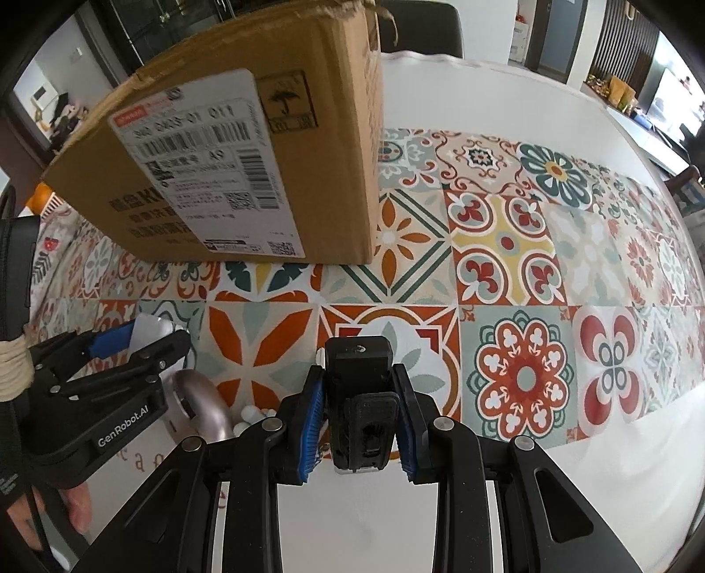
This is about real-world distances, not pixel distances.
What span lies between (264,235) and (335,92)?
100 millimetres

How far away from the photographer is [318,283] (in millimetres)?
182

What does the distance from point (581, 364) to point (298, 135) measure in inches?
8.54

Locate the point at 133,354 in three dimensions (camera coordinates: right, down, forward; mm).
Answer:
(-127, 29, 114)

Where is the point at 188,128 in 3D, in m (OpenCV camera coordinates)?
(-0.065, -0.068, 0.074)

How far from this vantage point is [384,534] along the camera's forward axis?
0.398 ft

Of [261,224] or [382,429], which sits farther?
[261,224]

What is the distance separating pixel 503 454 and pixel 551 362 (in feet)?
0.39

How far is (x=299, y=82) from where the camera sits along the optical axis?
6.1cm

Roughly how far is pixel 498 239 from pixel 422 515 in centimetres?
19.6

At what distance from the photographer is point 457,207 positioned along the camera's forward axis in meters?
0.19

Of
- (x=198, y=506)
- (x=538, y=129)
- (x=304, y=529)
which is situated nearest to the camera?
(x=198, y=506)

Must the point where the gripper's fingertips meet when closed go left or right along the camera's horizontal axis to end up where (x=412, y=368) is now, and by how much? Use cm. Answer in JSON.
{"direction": "right", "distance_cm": 3.2}

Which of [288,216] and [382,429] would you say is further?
[288,216]

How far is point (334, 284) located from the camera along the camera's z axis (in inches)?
7.12

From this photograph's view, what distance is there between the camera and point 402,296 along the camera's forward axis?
173 millimetres

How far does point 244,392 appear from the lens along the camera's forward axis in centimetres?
16.1

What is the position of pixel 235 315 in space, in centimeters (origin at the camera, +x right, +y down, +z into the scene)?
(-8.6, 0.8, 18.1)

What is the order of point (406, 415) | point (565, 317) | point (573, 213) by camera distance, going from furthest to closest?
point (573, 213) > point (565, 317) > point (406, 415)

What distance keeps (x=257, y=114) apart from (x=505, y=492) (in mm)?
142

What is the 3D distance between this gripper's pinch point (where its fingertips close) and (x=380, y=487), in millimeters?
73

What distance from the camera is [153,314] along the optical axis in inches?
7.48

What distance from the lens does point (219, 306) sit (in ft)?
0.60

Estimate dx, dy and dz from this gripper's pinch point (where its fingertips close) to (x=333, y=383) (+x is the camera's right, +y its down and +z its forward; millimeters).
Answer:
(-10, -6, -28)

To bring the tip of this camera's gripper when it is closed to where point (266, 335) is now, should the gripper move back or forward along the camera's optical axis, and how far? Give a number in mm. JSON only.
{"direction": "forward", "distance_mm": 44}

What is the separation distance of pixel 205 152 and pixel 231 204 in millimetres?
37

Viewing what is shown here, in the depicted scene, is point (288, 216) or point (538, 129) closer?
point (288, 216)
